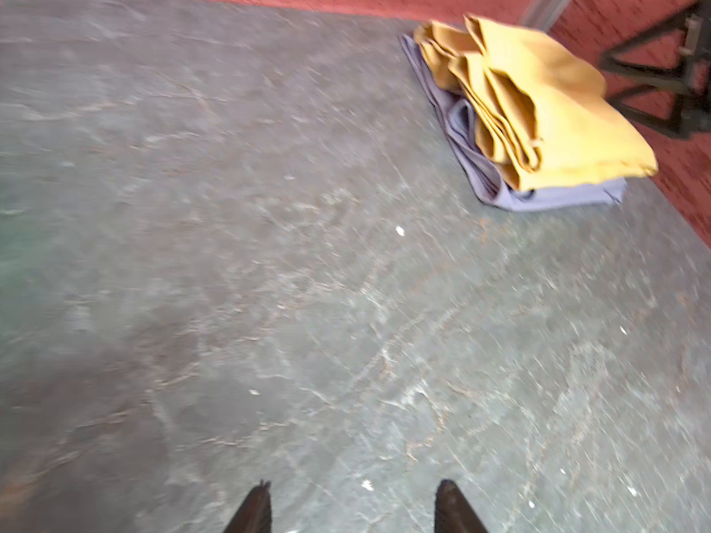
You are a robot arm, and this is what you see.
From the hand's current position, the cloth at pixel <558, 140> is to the right.
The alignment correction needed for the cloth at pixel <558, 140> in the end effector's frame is 195 millimeters to the right and 29 millimeters up.
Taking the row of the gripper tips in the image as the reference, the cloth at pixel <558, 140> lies above it.
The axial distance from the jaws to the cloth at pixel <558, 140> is 328 millimeters.
